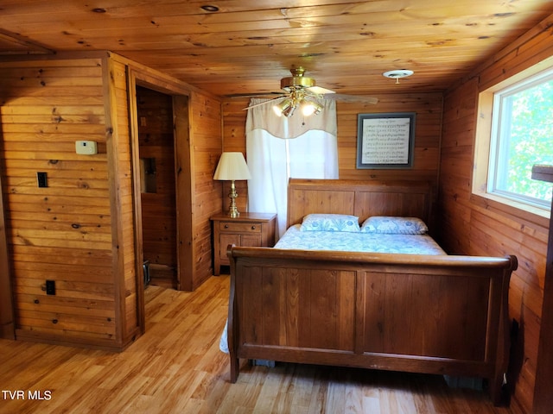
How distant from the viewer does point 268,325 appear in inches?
89.4

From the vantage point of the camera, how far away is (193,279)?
3.89m

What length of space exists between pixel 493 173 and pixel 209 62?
2266 mm

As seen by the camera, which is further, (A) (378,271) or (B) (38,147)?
(B) (38,147)

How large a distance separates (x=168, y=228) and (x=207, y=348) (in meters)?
1.60

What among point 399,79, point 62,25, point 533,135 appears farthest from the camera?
point 399,79

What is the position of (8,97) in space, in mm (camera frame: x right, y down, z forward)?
(-1883, -767, 2619)

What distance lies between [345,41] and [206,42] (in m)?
0.82

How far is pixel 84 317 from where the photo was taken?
272 cm

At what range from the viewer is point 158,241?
402cm

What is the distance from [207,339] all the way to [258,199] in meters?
2.01

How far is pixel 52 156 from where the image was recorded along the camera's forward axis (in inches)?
103

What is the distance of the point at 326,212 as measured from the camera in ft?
13.8

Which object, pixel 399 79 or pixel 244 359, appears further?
pixel 399 79

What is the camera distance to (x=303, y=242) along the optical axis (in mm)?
3279

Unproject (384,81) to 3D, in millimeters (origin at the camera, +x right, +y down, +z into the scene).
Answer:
(995, -1163, 3451)

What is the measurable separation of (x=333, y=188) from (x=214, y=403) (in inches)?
104

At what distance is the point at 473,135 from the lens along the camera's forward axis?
2959 millimetres

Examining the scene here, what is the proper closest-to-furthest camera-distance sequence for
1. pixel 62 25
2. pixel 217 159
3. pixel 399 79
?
pixel 62 25, pixel 399 79, pixel 217 159

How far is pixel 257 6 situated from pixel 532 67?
5.03 feet

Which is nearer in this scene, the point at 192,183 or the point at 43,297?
the point at 43,297

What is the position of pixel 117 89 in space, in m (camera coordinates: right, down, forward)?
(-1.09, -0.81, 2.55)

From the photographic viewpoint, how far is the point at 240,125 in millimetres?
4492
